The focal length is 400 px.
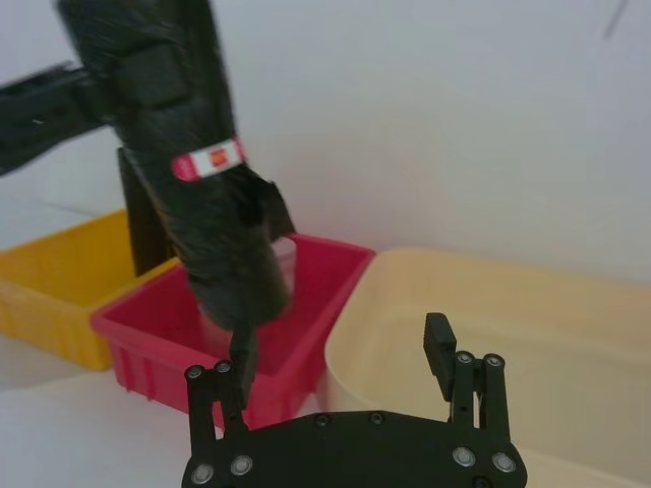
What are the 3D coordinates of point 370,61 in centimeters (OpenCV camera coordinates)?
(4.7, -19.7, 42.8)

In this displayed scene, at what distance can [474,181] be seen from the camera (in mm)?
430

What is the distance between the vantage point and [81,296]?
1.498 ft

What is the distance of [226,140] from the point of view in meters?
0.17

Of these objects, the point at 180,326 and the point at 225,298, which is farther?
the point at 180,326

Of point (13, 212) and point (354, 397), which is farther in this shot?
point (13, 212)

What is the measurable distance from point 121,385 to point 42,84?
0.913 feet

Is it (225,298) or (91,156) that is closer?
(225,298)

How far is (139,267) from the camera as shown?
1.550 feet

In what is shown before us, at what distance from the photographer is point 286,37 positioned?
1.492ft

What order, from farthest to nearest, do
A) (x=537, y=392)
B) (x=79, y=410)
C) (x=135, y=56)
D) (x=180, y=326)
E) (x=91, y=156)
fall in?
1. (x=91, y=156)
2. (x=180, y=326)
3. (x=537, y=392)
4. (x=79, y=410)
5. (x=135, y=56)

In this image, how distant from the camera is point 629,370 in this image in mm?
386

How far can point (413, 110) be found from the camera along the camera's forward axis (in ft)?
1.40

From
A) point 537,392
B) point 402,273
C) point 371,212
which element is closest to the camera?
point 537,392

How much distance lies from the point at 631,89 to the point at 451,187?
0.577 feet

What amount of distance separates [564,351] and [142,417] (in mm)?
401

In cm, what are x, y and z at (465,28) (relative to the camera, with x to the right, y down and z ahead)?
(12.8, -20.1, 36.9)

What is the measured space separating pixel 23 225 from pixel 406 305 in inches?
23.83

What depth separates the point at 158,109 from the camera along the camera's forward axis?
150 millimetres

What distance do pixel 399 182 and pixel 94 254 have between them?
38.4cm

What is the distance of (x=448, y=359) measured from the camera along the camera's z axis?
0.502ft

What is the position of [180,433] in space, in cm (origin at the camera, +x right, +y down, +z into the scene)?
(-11.2, 14.5, 30.3)

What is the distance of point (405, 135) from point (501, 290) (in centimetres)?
19.9
